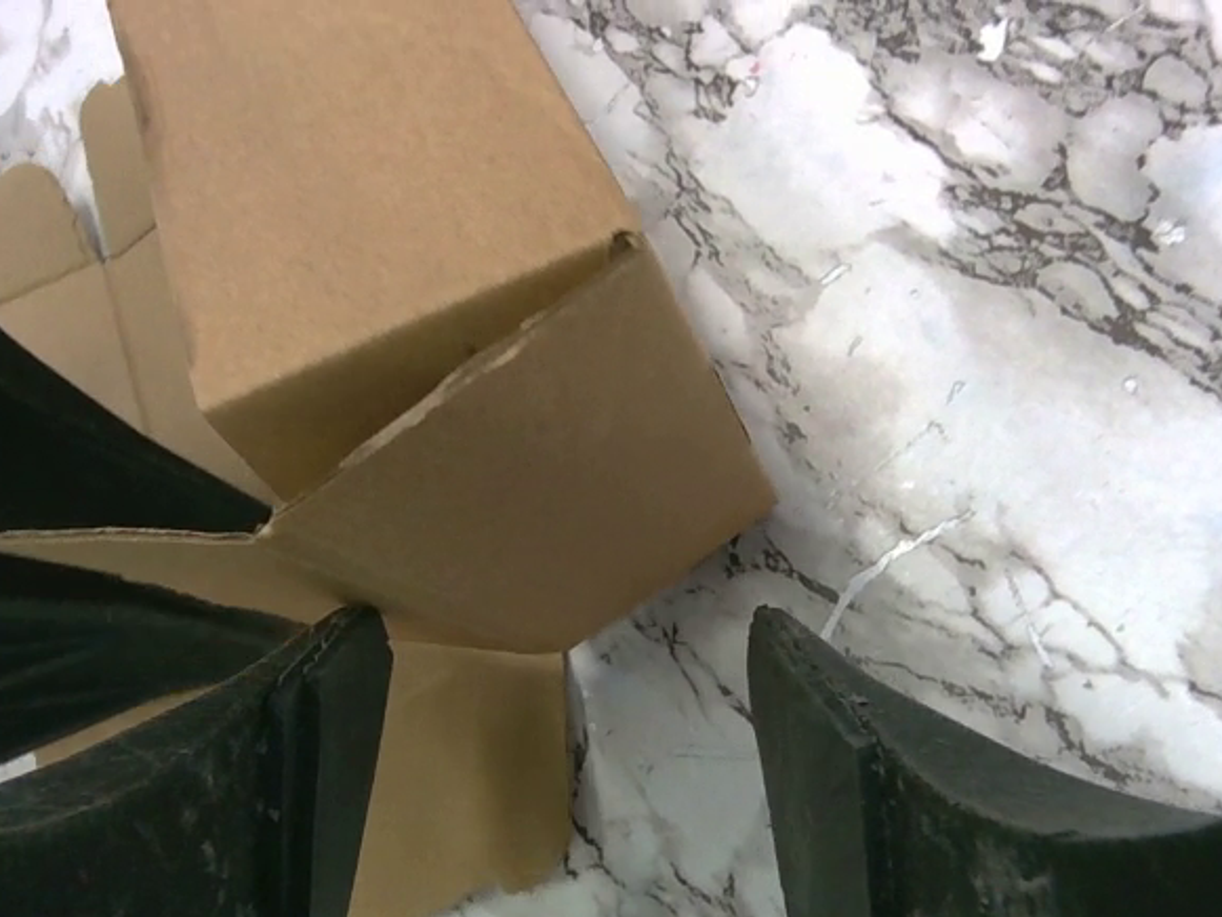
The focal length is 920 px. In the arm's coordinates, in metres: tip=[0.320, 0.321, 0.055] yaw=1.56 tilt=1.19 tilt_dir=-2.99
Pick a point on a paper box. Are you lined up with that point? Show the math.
Paper box: pixel (470, 819)
Spot straight below the gripper: (644, 655)
Error right in the image ≈ -0.038 m
Error up in the image ≈ -0.032 m
Image right, in the arm's axes = (cos(yaw), sin(yaw)) = (cos(1.56), sin(1.56)) = (0.011, 1.000)
Image up, in the arm's axes = (-sin(yaw), cos(yaw)) = (-1.000, 0.011)
Move = error right * image right + error up * image up = -0.038 * (0.011, 1.000) + (-0.032) * (-1.000, 0.011) = (0.032, -0.038) m
Goal = tip + move = (0.320, 0.321) + (0.032, -0.038) = (0.352, 0.283) m
Length of the move = sqrt(0.032^2 + (-0.038)^2) = 0.050 m
Lined up (within 0.02 m)? 0.050 >= 0.02, so no
